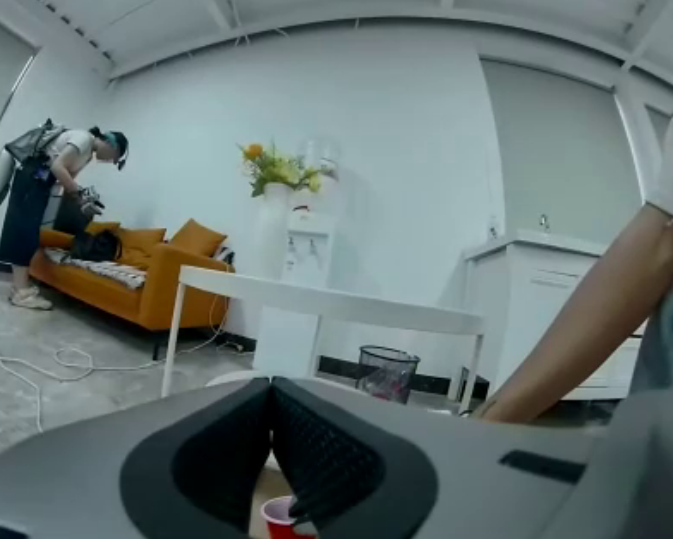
range to the bin at column 387, row 369 (meters): 0.91
viewer distance to the orange sofa at column 163, row 290 (meters): 0.97
the white table at column 332, row 313 depth from viewpoint (meters): 0.26
